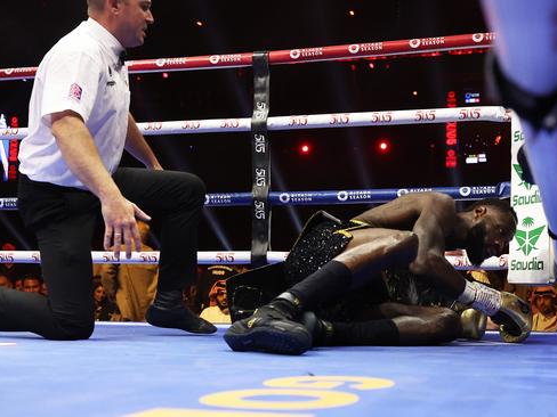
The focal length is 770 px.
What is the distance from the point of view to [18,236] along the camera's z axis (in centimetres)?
997

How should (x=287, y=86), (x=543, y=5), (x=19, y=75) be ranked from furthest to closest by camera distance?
1. (x=287, y=86)
2. (x=19, y=75)
3. (x=543, y=5)

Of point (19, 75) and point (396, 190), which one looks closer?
point (396, 190)

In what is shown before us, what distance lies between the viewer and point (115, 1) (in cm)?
230

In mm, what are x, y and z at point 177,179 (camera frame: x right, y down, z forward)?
(-314, -90, 2388)

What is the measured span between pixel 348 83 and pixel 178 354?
876cm

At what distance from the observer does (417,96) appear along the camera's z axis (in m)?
9.92

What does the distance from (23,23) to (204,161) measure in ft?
9.81

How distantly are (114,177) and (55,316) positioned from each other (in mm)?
510

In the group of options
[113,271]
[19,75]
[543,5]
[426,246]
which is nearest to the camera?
[543,5]

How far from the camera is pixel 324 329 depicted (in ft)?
6.32

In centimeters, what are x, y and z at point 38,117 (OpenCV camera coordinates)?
(-69, -26, 220)

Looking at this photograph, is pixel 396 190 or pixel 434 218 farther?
pixel 396 190

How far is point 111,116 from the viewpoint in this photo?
7.55ft

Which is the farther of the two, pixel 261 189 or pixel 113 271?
pixel 113 271

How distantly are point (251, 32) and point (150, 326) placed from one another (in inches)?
275

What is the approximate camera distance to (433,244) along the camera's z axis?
212 centimetres

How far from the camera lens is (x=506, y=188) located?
2.55 meters

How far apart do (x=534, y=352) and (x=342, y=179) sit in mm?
8403

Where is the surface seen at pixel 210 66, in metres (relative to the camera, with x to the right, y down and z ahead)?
(-0.27, -0.56, 3.05)

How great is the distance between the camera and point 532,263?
2.33 metres

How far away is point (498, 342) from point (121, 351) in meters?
1.10

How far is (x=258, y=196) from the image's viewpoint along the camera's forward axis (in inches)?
112
